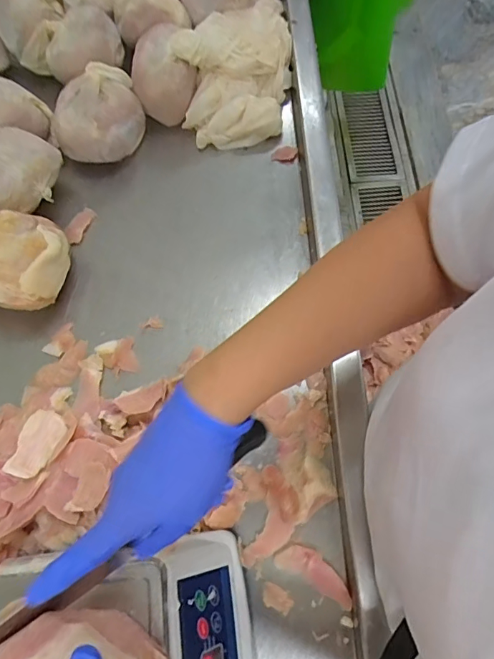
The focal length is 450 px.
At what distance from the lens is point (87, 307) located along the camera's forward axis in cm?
63.6

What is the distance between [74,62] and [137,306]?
40.7 cm

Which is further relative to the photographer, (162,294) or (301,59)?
(301,59)

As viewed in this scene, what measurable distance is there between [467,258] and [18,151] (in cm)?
59.5

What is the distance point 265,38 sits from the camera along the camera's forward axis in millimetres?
696

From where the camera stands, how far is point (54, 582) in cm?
29.3

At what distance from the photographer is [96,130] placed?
2.171ft

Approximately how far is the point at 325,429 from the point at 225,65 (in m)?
0.567

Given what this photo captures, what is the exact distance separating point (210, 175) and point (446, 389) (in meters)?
0.546

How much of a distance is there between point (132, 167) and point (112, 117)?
76mm

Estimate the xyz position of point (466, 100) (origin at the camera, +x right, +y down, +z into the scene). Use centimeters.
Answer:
(83.7, -87.2, 172.6)

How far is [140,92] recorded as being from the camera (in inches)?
27.70

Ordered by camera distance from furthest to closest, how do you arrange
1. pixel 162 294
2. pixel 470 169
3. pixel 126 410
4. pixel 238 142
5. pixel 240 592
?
pixel 238 142
pixel 162 294
pixel 126 410
pixel 240 592
pixel 470 169

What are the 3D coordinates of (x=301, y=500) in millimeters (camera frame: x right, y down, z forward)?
(62, 193, 512)

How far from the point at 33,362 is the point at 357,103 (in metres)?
1.697

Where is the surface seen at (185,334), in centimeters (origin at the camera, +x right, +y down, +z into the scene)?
(-8.2, 0.7, 60.3)

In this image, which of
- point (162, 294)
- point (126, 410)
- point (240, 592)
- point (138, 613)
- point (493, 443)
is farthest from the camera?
point (162, 294)

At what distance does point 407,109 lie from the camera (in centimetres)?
175.9

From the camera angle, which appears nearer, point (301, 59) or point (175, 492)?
point (175, 492)

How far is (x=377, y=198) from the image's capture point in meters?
1.673

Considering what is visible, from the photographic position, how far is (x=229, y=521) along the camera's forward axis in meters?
0.501

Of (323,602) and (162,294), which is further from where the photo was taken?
(162,294)

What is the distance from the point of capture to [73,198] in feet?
2.335
